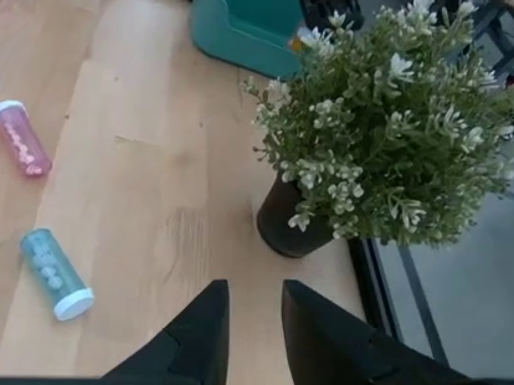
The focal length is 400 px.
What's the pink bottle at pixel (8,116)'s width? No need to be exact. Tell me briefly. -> Just about 0.02 m.
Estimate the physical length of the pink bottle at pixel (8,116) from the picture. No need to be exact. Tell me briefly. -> 0.06 m or so.
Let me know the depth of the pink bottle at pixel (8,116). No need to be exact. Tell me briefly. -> 0.32 m or so.
